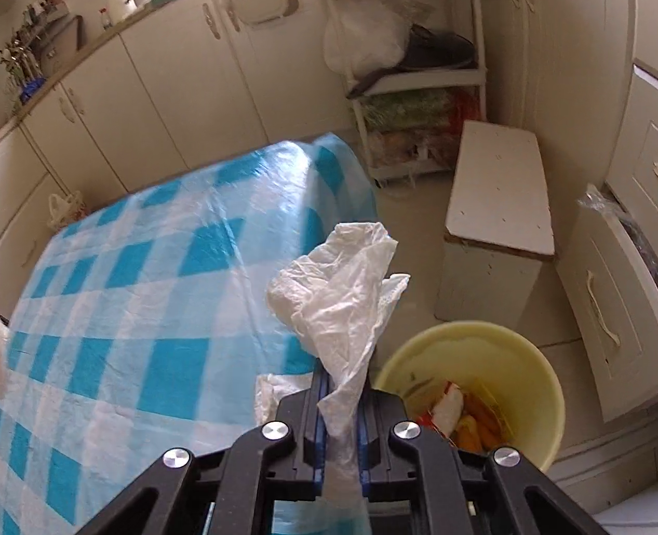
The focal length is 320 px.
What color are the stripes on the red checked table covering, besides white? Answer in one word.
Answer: Blue
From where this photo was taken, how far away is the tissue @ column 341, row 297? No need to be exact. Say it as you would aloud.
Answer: One hundred seven millimetres
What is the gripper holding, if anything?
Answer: It is holding a crumpled white tissue or thin sheet.
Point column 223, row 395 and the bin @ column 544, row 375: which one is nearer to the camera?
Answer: Point column 223, row 395
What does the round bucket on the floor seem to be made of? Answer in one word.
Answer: Plastic
